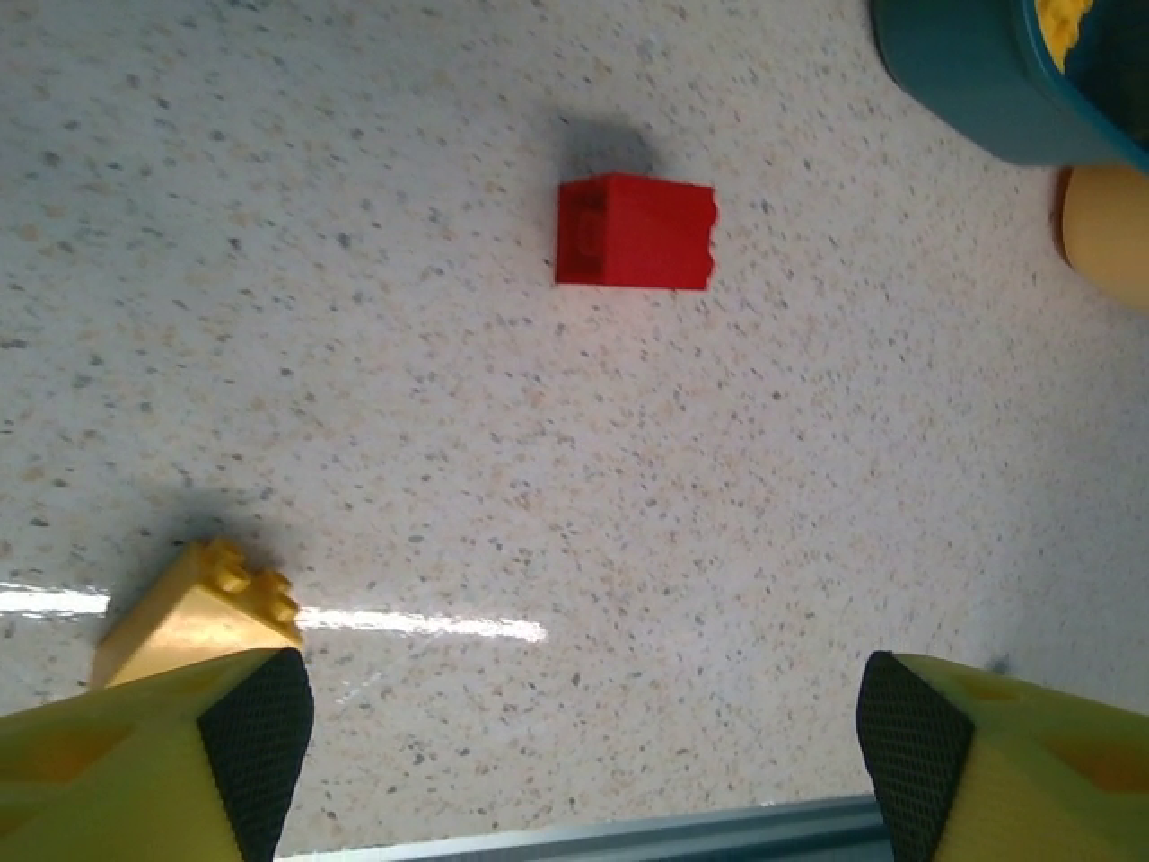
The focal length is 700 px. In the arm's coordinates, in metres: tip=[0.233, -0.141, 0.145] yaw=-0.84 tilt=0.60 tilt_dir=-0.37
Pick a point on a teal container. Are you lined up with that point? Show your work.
Teal container: at (972, 58)
Going straight down, the gripper lands at: (350, 461)
Offset right in the image ≈ 0.204 m
Offset up in the image ≈ 0.127 m
Image right, in the arm's axes = (cos(yaw), sin(yaw)) = (cos(-0.84), sin(-0.84)) = (0.667, -0.745)
Image up, in the arm's axes = (-sin(yaw), cos(yaw)) = (0.745, 0.667)
Move = offset right × image right + offset up × image up = 0.204 × (0.667, -0.745) + 0.127 × (0.745, 0.667) = (0.231, -0.067) m
Target = tip + move = (0.233, -0.141) + (0.231, -0.067) = (0.464, -0.208) m
Length of the move = √(0.231² + (-0.067)²) = 0.241 m
Lined up (within 0.02 m)? 0.241 ≥ 0.02, so no
